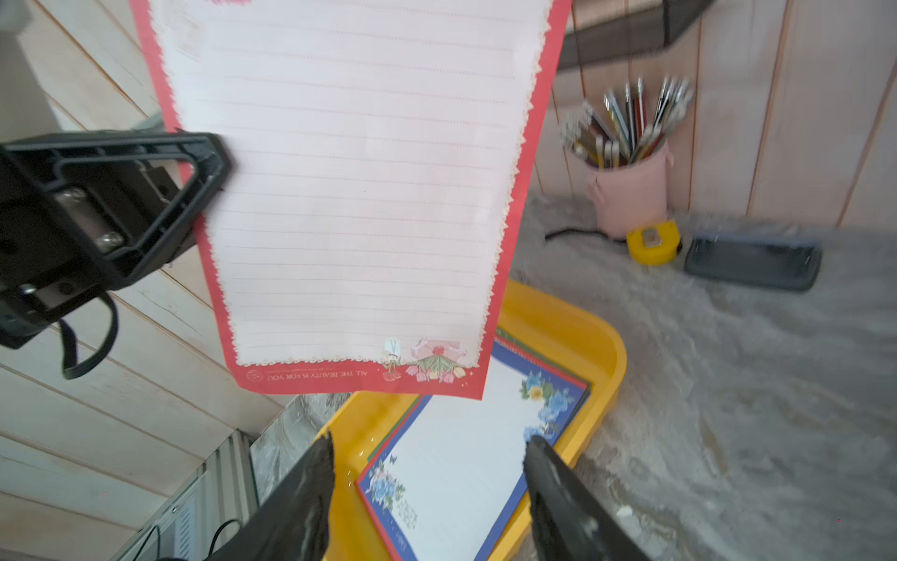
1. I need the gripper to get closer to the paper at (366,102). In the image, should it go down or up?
up
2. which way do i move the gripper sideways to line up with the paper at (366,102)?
left
